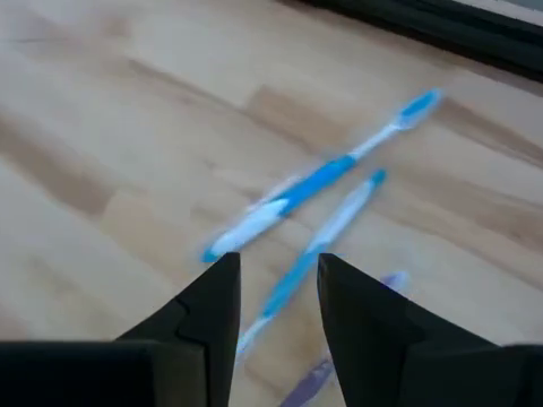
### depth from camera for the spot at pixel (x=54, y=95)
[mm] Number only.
307

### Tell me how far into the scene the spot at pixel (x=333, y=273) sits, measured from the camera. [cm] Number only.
8.9

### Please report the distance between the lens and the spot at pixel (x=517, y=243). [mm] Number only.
217

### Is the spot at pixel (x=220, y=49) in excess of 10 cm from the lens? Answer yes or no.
Yes.

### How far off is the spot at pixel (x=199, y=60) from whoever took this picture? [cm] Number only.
28.5

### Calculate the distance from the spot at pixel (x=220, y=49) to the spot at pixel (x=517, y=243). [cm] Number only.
23.9

